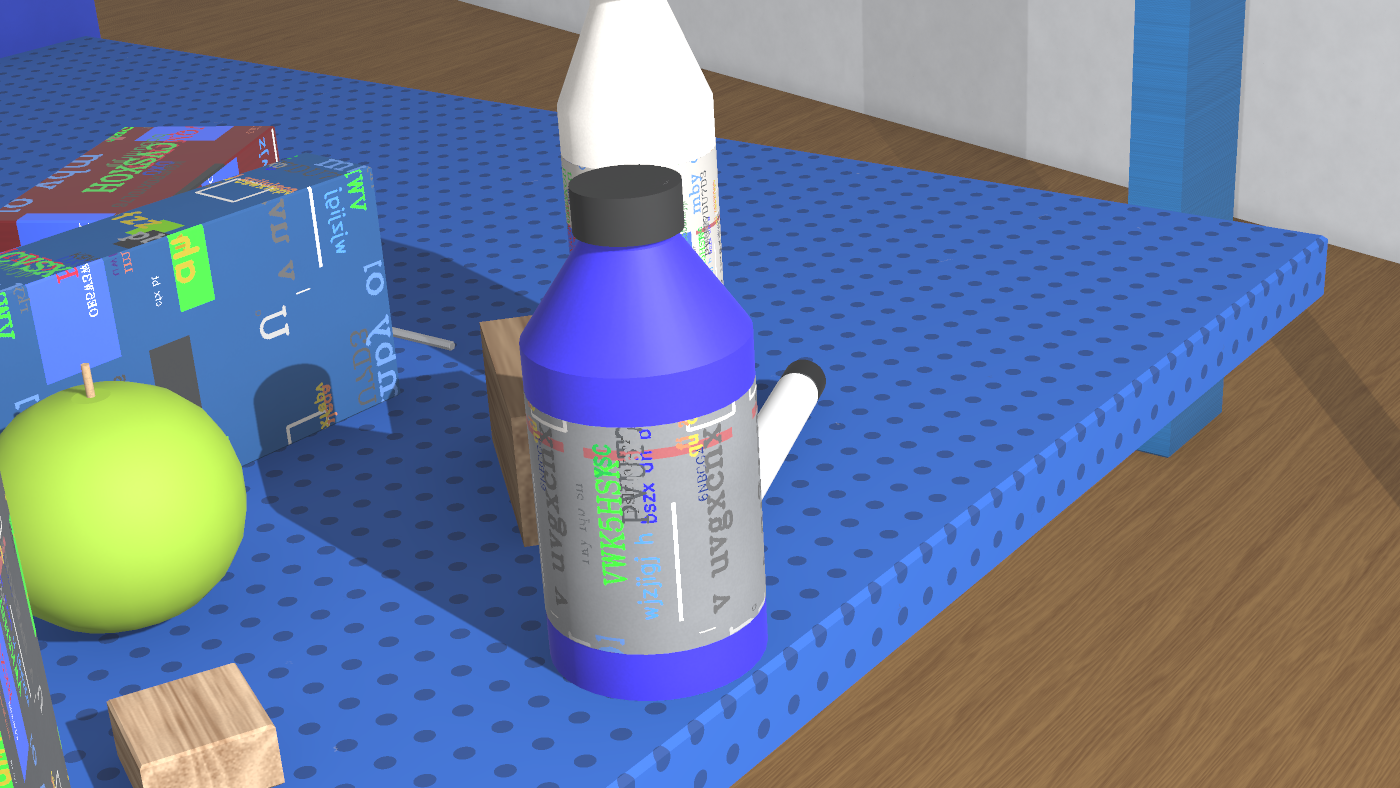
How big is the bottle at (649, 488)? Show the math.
Actual size ≈ 14.8 cm
Endpoints: (620, 165), (669, 699)
Size in pixels = √((669 − 620)² + (699 − 165)²) = 536 px
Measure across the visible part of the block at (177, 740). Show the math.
Actual size ≈ 4.2 cm
Endpoints: (117, 753), (271, 721)
Size in pixels = √((271 − 117)² + (753 − 721)²) = 157 px
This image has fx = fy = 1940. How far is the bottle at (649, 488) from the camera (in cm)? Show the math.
Distance from the camera = focal length × actual size ÷ size in pixels = 1940 × 14.8 ÷ 536 = 53.6 cm
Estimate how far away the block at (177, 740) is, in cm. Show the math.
Distance from the camera = focal length × actual size ÷ size in pixels = 1940 × 4.2 ÷ 157 = 51.9 cm
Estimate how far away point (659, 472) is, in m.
0.509
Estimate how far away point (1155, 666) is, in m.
2.071
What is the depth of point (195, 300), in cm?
65.9
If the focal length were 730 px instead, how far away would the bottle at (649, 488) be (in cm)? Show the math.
Distance from the camera = focal length × actual size ÷ size in pixels = 730 × 14.8 ÷ 536 = 20.2 cm
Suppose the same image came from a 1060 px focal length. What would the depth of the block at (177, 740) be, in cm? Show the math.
Distance from the camera = focal length × actual size ÷ size in pixels = 1060 × 4.2 ÷ 157 = 28.4 cm
